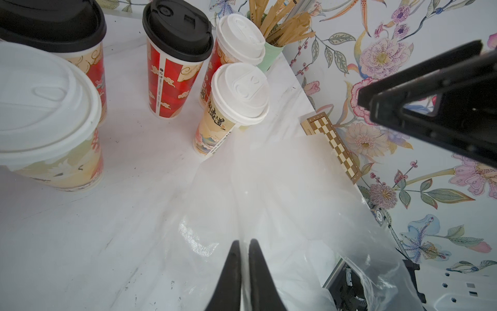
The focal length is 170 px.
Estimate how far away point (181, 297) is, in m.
0.261
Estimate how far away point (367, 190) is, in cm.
65.3
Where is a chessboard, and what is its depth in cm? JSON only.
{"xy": [316, 124], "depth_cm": 57.1}
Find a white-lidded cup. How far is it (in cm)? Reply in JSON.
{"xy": [239, 99], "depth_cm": 21.6}
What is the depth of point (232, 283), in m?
0.066
